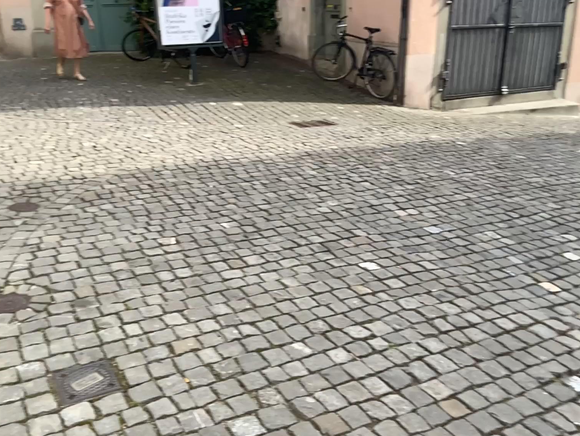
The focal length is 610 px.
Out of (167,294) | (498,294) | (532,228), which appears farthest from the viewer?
(532,228)

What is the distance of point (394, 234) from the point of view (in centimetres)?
390

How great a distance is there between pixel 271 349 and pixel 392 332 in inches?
22.1

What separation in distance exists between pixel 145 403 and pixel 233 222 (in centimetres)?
190

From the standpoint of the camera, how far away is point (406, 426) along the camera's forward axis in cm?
212

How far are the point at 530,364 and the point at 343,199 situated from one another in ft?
7.17

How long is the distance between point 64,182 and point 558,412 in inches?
144

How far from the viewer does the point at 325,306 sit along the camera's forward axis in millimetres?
2917

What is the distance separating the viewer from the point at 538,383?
241 cm

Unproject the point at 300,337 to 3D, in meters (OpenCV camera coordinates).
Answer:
(0.04, 0.51, 2.62)

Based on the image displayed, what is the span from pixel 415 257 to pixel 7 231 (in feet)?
7.96

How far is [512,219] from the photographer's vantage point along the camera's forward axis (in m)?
4.30

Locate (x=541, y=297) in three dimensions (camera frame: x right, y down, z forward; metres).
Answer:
(1.29, 0.41, 3.16)

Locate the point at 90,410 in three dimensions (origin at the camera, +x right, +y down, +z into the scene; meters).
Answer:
(-0.69, 0.66, 2.11)

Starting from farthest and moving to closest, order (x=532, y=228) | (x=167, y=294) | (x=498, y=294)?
(x=532, y=228)
(x=498, y=294)
(x=167, y=294)

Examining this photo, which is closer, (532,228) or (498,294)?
(498,294)

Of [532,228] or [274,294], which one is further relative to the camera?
[532,228]

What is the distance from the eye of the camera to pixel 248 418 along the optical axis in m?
2.10

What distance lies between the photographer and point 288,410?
7.08ft

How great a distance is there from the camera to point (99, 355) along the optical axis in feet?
7.97

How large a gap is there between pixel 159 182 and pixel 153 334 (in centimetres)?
223

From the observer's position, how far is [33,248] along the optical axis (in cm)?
340
